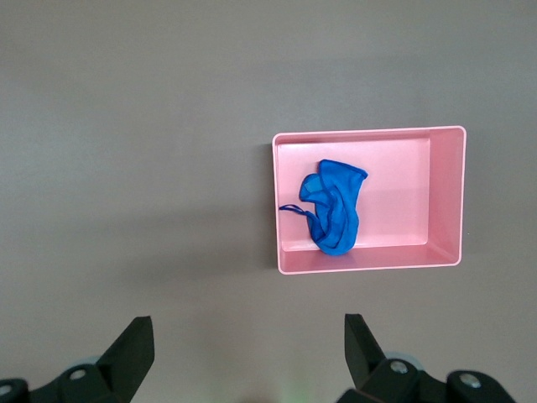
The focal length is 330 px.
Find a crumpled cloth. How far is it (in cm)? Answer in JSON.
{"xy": [336, 211], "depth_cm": 62.2}
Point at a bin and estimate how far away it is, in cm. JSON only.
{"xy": [445, 193], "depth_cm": 60.1}
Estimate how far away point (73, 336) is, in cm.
68.5
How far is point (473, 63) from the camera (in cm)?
61.1
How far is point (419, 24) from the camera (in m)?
0.600
